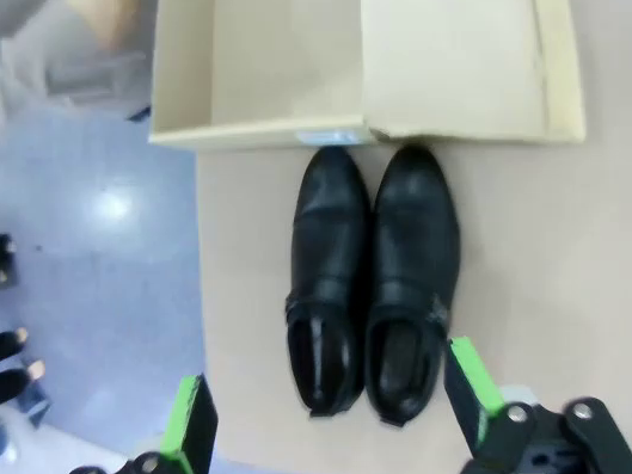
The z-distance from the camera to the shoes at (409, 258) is 15.3 in.
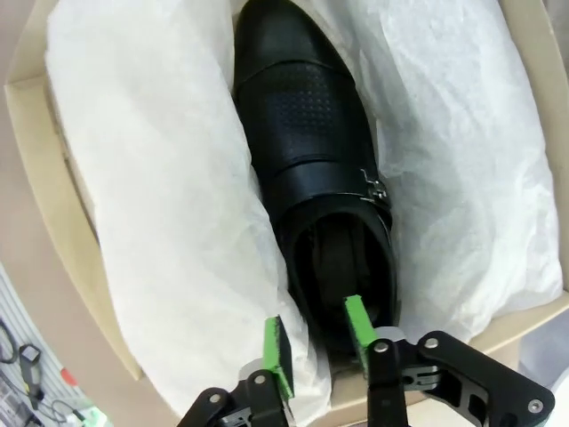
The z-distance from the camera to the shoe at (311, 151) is 6.4 in.
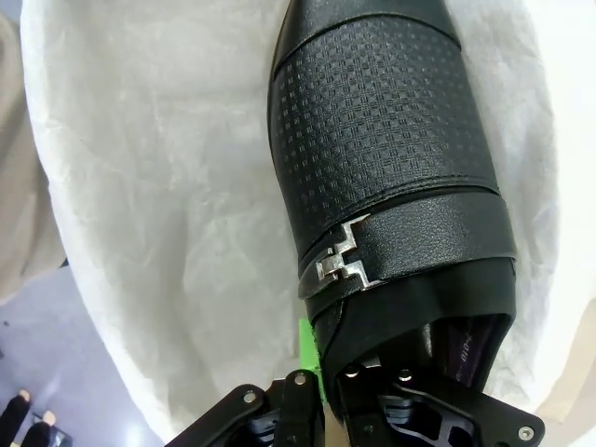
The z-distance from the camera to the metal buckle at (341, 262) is 3.8 in.
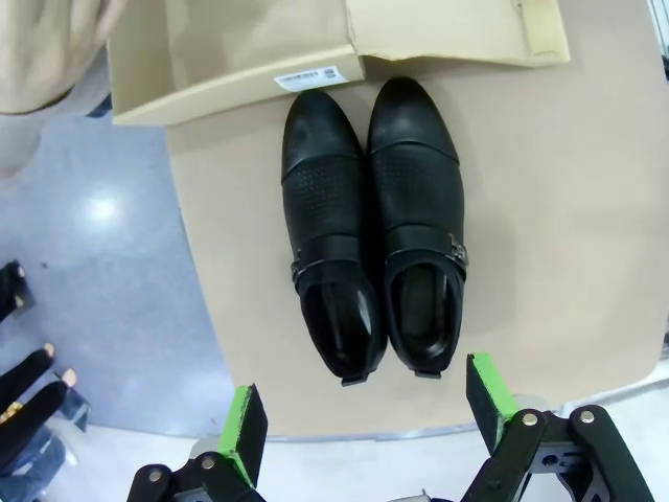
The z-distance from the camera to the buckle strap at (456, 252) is 12.1 in.
